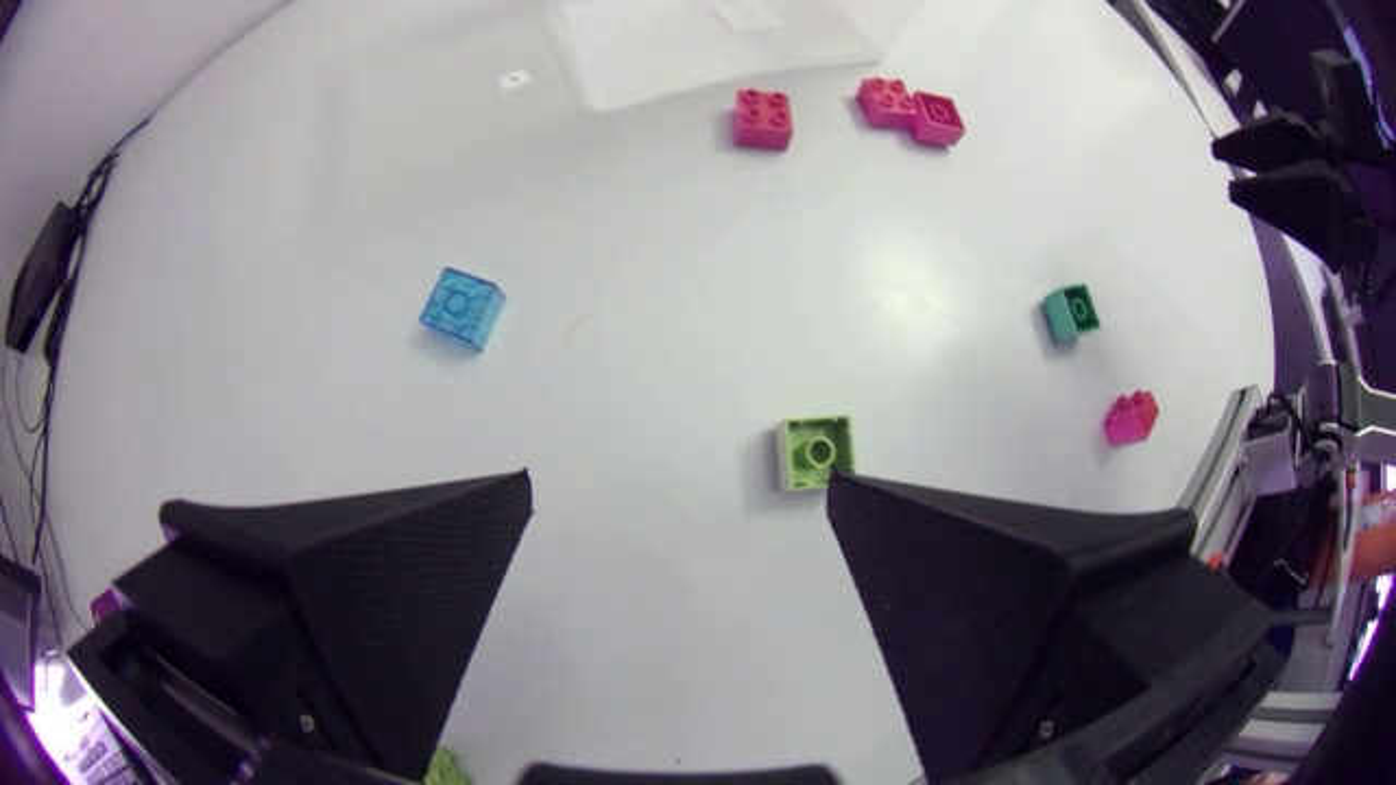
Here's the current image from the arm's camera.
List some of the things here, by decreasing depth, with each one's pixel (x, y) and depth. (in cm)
clear plastic container: [616, 55]; 29.2 cm
pink toy block: [939, 123]; 26.9 cm
pink toy block: [882, 103]; 26.8 cm
pink toy block: [760, 118]; 25.8 cm
teal green toy block: [1069, 312]; 23.2 cm
blue translucent toy block: [463, 306]; 22.2 cm
teal green toy block: [808, 450]; 20.8 cm

